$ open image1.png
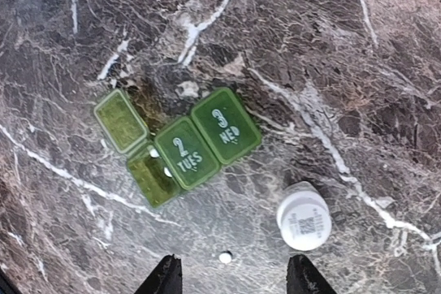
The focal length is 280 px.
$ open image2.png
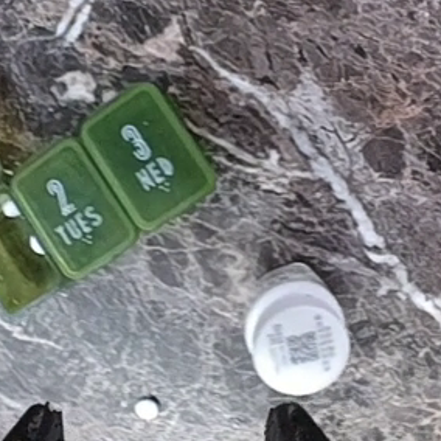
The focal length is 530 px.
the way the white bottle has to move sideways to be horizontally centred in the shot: left.
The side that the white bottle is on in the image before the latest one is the right.
